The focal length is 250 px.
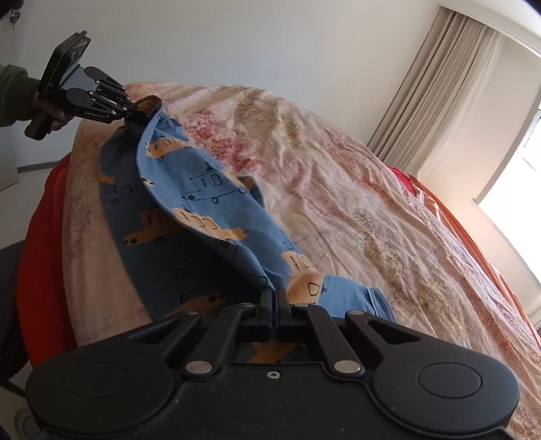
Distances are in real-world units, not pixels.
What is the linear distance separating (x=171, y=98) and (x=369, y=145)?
257.6cm

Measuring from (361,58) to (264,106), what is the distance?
171.6cm

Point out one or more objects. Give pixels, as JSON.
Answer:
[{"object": "red sheet", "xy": [37, 210]}, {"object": "pants", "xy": [203, 210]}]

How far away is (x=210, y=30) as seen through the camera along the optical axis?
1.053 m

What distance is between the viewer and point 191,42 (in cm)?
105.6

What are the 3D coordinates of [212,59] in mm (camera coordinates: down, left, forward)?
(-1024, 361, 1207)

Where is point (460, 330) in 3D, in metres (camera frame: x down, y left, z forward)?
(0.164, -0.315, 0.318)

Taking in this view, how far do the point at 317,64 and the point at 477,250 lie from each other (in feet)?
5.350

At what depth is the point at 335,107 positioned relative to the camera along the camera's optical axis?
1992mm

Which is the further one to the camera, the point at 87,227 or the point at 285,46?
the point at 285,46

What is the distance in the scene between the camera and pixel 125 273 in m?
0.214

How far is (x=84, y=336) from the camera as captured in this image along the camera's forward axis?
168 mm

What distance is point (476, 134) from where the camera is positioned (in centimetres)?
174.4

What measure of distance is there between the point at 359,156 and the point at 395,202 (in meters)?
0.167

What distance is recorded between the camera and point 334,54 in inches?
61.18

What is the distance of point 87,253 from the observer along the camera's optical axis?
21.6 cm

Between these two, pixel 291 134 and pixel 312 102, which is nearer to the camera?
pixel 291 134

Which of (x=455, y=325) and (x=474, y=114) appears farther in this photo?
(x=474, y=114)
